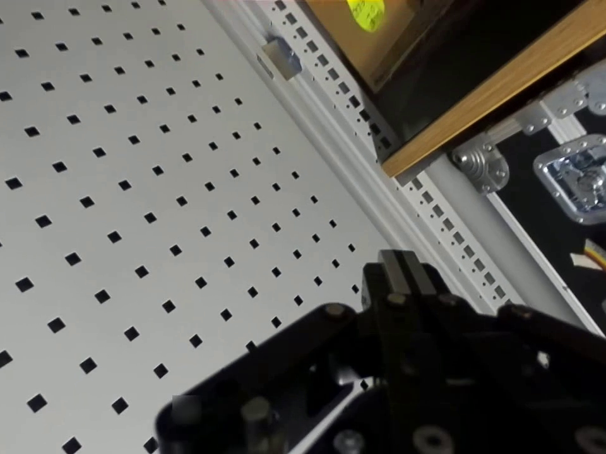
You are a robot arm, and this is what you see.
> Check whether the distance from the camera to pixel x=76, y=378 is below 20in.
Yes
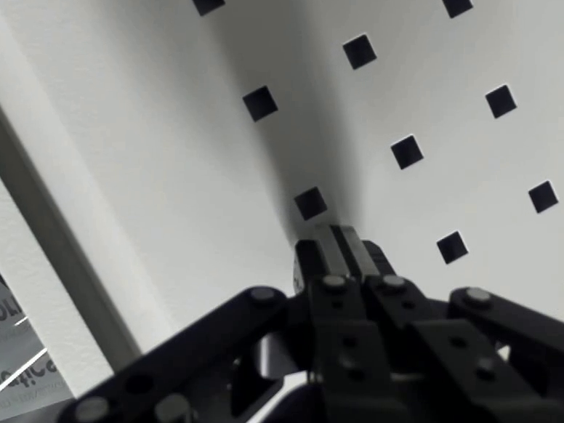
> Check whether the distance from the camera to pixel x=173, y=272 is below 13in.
Yes
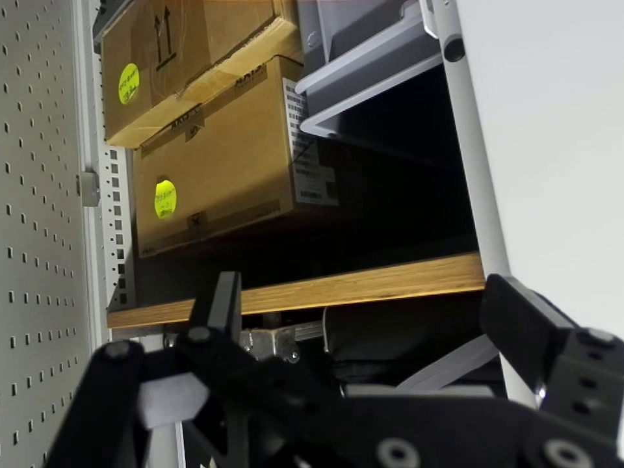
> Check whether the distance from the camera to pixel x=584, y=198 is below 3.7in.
No
